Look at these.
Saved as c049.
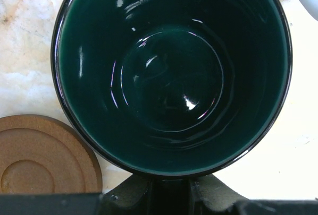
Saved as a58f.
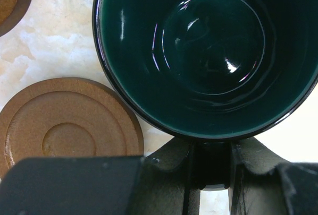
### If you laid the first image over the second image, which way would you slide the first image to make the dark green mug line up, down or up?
Up

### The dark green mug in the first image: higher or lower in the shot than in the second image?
Lower

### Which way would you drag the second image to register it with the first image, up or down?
Down

